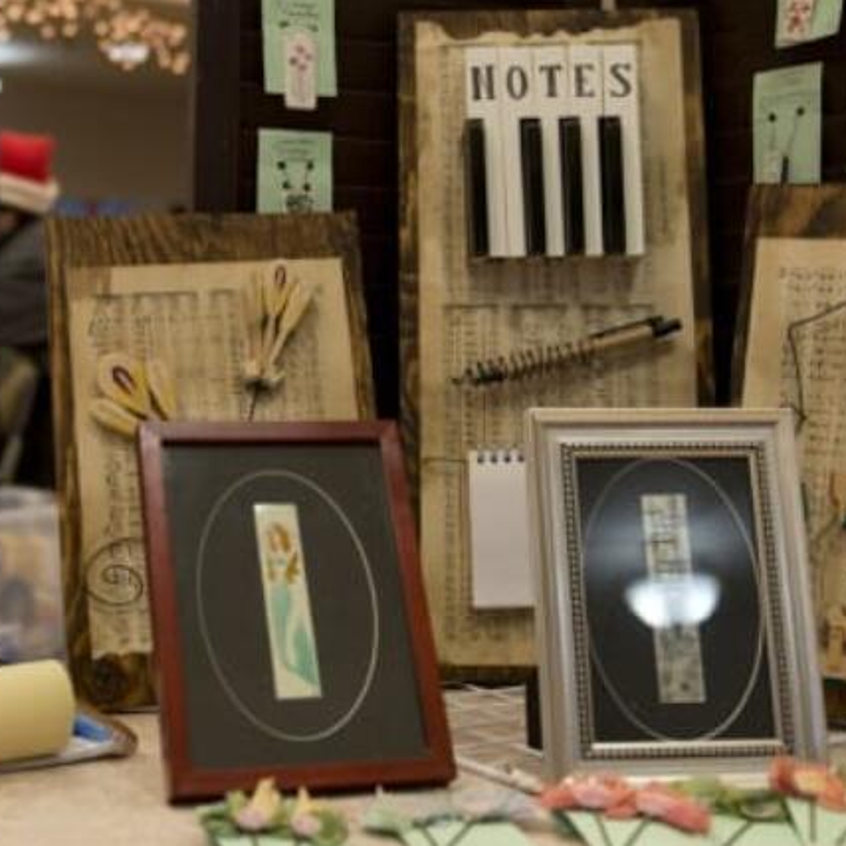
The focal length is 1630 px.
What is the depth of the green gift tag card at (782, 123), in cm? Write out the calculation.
Edges: (787, 66), (787, 184)
Real span ≈ 9.9 cm
Apparent span = 184 − 66 = 118 px
Distance from the camera = focal length × real span ÷ apparent span = 1630 × 9.9 ÷ 118 = 136.8 cm
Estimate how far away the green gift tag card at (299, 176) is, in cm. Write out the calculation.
Edges: (294, 129), (294, 213)
Real span ≈ 7.3 cm
Apparent span = 213 − 129 = 84 px
Distance from the camera = focal length × real span ÷ apparent span = 1630 × 7.3 ÷ 84 = 141.7 cm
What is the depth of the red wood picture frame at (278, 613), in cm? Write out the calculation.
Edges: (297, 422), (297, 789)
Real span ≈ 22.8 cm
Apparent span = 789 − 422 = 367 px
Distance from the camera = focal length × real span ÷ apparent span = 1630 × 22.8 ÷ 367 = 101.3 cm
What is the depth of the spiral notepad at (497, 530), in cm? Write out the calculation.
Edges: (497, 450), (503, 611)
Real span ≈ 12.4 cm
Apparent span = √((503 − 497)² + (611 − 450)²) = 161 px
Distance from the camera = focal length × real span ÷ apparent span = 1630 × 12.4 ÷ 161 = 125.5 cm
